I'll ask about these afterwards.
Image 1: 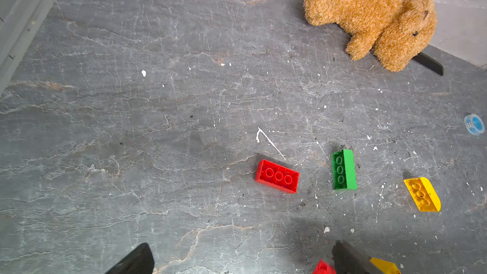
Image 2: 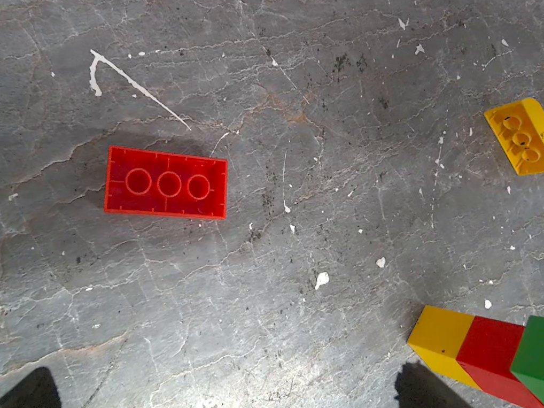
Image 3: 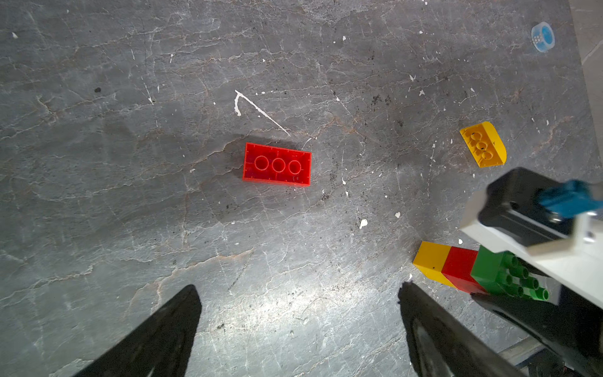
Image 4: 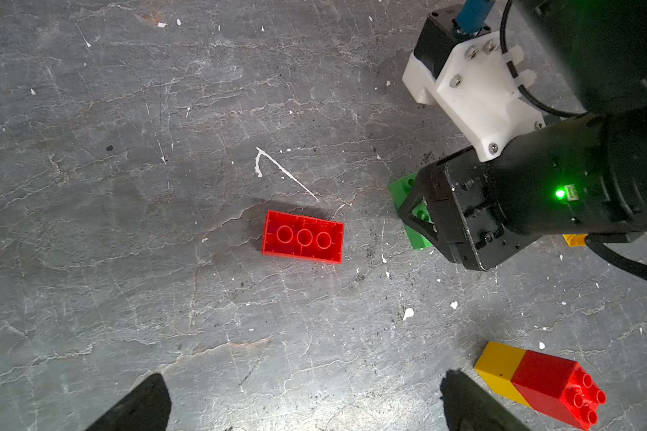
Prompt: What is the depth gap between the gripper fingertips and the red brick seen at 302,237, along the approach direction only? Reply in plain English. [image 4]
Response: 5.6 inches.

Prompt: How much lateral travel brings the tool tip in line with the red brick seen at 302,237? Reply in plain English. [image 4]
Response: 0.1 inches left.

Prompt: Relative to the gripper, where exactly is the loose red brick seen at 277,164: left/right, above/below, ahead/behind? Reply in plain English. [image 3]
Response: 0.9 inches left, 0.4 inches up and 4.9 inches forward in the hand's frame.

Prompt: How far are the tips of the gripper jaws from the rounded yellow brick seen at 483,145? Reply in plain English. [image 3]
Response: 13.9 inches in a straight line.

